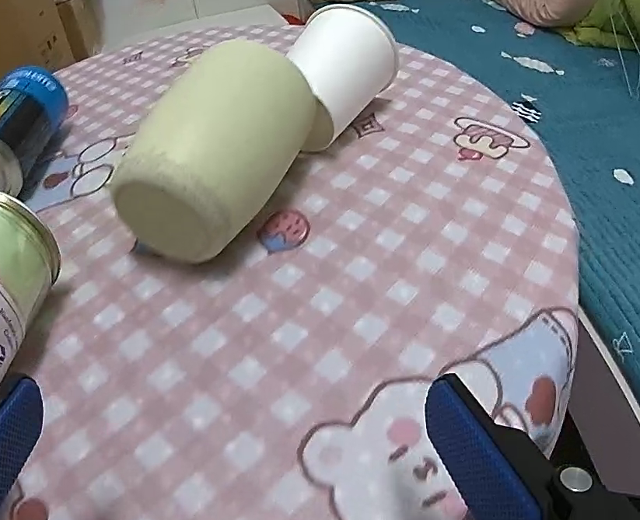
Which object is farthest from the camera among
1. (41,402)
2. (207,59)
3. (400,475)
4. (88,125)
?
(88,125)

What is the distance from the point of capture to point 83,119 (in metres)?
0.365

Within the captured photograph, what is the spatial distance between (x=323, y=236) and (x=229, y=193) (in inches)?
2.35

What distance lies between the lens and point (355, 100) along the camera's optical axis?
0.285 meters

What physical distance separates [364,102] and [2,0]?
3.048 ft

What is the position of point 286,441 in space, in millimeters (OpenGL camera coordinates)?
(-10, -66, -167)

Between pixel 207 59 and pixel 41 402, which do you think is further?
pixel 207 59

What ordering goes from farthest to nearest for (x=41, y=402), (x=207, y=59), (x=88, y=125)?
(x=88, y=125)
(x=207, y=59)
(x=41, y=402)

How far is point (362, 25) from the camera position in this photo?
28.6cm

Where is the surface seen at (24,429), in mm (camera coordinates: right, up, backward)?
(-66, -40, -90)

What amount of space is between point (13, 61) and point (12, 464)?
1089mm

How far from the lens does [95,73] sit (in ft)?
1.458

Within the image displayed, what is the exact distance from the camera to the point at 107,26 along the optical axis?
145.9cm

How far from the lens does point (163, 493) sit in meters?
0.152

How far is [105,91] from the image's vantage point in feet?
1.324

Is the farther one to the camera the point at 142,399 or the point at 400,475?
the point at 142,399

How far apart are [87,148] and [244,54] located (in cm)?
17.2

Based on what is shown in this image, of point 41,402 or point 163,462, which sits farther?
point 163,462

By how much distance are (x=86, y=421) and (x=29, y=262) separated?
7.3 cm

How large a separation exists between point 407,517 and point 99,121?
0.365 m

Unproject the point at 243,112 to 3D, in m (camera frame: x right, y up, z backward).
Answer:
(-0.034, 0.068, -0.212)

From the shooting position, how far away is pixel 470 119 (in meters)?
0.317

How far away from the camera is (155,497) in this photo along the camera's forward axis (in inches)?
5.93
